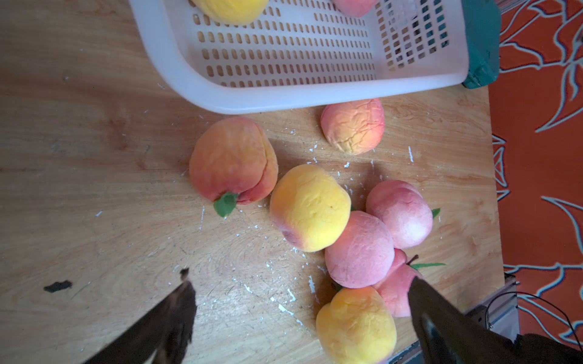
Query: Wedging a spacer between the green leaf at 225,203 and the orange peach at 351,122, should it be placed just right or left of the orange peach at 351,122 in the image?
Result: left
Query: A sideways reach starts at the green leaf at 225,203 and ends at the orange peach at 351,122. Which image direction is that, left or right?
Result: right
